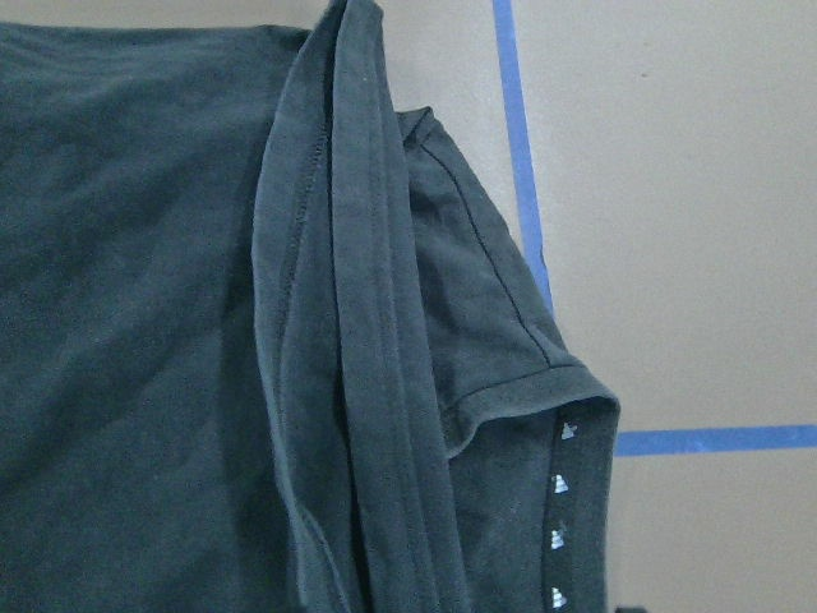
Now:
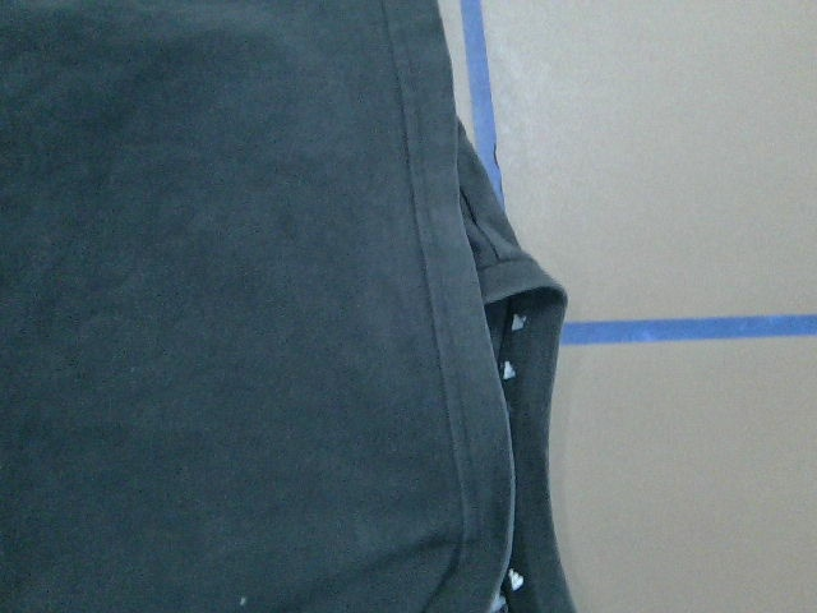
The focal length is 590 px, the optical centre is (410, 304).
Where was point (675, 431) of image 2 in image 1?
out of view
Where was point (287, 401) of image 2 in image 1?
out of view
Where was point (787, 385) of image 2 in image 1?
out of view
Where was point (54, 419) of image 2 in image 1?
out of view
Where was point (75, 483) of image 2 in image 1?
out of view
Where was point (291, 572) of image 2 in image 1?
out of view
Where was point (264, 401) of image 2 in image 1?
out of view
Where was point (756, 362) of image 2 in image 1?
out of view
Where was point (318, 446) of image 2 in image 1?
out of view
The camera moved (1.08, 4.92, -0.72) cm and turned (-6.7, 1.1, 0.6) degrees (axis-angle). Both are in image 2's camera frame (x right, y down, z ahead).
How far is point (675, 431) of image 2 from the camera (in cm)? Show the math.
Match in image 1: out of view, so can't triangulate
Depth ≈ 25.1 cm
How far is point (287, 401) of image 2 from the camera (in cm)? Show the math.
Match in image 1: out of view, so can't triangulate
Depth ≈ 22.0 cm
